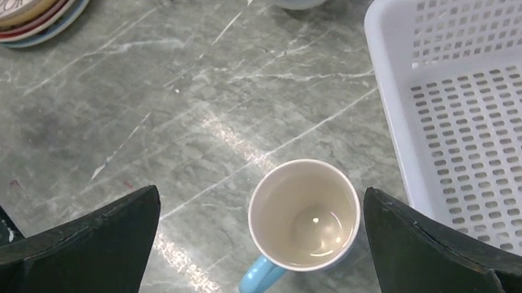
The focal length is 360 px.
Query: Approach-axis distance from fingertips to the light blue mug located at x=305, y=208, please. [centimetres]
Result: roughly 9.8 centimetres
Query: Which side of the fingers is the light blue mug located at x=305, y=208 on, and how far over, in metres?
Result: right: 0.036 metres
